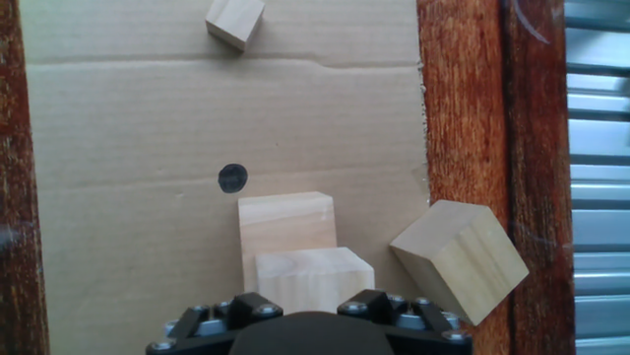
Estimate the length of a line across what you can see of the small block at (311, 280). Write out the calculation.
True size: about 5.8 cm
Edges: (259, 284), (373, 277)
Apparent size = sqrt((373 - 259)^2 + (284 - 277)^2) = 114 px
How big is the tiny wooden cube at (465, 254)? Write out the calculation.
True size: about 8.0 cm
Edges: (423, 292), (500, 224)
Apparent size = sqrt((500 - 423)^2 + (292 - 224)^2) = 103 px
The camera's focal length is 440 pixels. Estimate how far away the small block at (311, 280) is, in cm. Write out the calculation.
Depth = focal length * true size / apparent size = 440 * 5.8 / 114 = 22.4 cm
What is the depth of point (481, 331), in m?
0.380
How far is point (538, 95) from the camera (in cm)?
38.5
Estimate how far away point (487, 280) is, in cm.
31.1
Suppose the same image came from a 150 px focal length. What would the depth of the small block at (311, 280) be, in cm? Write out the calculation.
Depth = focal length * true size / apparent size = 150 * 5.8 / 114 = 7.6 cm
